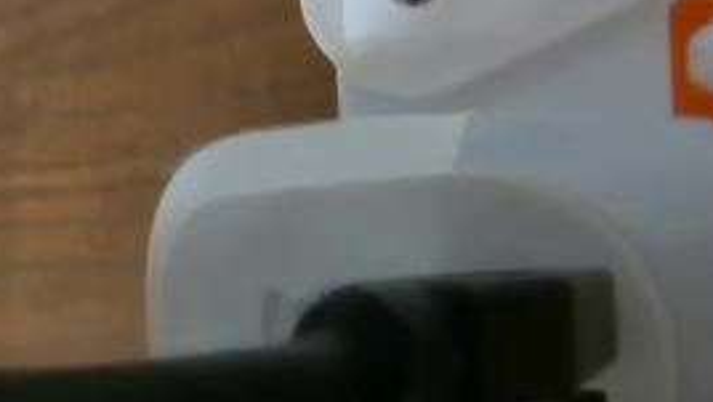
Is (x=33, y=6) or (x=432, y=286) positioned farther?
(x=33, y=6)

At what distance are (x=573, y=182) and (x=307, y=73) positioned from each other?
0.083 meters

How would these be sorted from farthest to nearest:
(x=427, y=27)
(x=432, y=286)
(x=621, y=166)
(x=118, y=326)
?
(x=118, y=326) → (x=427, y=27) → (x=621, y=166) → (x=432, y=286)

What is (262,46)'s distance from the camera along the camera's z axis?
15.7 centimetres

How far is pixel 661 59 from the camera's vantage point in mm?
106

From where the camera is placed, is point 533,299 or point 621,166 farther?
point 621,166

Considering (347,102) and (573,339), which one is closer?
(573,339)

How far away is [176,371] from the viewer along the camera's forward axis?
0.132 ft

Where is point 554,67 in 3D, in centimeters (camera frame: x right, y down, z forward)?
(2.4, -1.6, 10.9)

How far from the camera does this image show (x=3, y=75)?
179mm

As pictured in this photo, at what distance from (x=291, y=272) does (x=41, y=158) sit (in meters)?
0.108

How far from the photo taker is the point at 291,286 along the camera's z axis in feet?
0.283

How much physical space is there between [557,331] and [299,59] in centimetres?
10.7

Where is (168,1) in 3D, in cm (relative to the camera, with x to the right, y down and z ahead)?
(-3.6, -3.7, 16.4)

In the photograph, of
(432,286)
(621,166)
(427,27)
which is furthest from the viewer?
(427,27)

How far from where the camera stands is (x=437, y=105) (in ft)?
0.376

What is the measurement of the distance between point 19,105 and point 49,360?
54mm

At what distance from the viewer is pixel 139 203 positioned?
0.166 m

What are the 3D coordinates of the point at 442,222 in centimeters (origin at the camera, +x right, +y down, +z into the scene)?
(0.8, 0.2, 8.1)

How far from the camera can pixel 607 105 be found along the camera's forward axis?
108 mm

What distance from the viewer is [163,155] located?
164 mm
